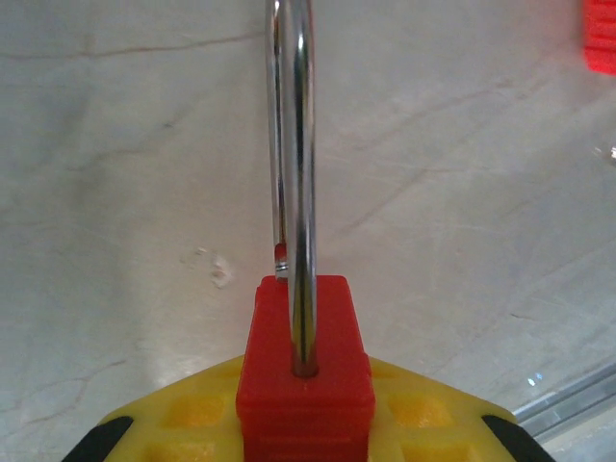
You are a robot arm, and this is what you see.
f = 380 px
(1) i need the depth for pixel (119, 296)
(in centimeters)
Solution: ~9.0 centimeters
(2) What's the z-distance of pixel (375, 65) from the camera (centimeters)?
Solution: ~7.7 centimeters
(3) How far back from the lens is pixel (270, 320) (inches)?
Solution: ~2.8 inches
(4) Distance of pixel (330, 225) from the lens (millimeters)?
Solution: ~95 millimeters
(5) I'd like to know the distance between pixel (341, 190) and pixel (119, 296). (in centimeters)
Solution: ~5.9 centimeters
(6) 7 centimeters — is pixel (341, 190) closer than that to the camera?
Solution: no
